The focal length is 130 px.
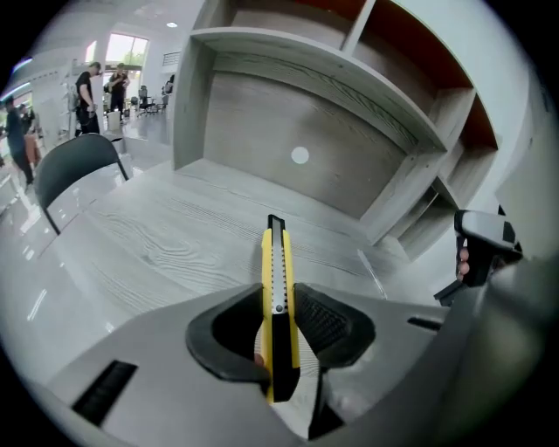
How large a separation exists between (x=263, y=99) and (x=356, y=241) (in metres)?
0.463

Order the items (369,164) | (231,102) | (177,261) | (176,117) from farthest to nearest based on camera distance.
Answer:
(369,164) → (231,102) → (176,117) → (177,261)

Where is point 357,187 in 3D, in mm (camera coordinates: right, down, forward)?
(261, -111, 383)

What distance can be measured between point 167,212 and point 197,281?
0.146 m

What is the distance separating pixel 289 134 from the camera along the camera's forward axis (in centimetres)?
32.6

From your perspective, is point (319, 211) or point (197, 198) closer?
point (197, 198)

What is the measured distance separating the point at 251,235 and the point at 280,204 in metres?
0.137

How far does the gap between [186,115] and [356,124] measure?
44.1cm

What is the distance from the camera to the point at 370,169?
0.341 m

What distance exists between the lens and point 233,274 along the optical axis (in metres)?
0.168

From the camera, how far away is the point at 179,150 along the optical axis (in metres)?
0.276

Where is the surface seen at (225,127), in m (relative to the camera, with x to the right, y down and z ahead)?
(-0.153, -0.280, 0.327)

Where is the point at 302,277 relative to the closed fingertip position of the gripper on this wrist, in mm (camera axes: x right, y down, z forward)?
(32, 37, 90)

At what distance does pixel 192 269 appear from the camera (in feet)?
0.496

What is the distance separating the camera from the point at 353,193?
399 millimetres

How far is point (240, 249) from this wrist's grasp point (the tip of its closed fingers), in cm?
11.3

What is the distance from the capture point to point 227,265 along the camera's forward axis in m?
0.174

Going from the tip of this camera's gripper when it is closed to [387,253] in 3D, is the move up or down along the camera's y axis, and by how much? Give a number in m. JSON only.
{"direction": "down", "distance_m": 0.053}

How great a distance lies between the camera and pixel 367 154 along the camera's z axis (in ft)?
1.043

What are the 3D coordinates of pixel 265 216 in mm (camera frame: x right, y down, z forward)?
(-27, -9, 278)

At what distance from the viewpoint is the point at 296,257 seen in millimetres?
227

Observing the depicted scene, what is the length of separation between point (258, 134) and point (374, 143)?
0.332m

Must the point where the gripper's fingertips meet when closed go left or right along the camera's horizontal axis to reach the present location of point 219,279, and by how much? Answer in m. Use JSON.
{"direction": "left", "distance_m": 0.084}

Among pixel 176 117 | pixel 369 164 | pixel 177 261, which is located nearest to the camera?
pixel 177 261

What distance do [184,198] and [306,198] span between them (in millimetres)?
337

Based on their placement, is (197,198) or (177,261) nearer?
(177,261)

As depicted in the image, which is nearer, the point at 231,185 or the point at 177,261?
the point at 177,261
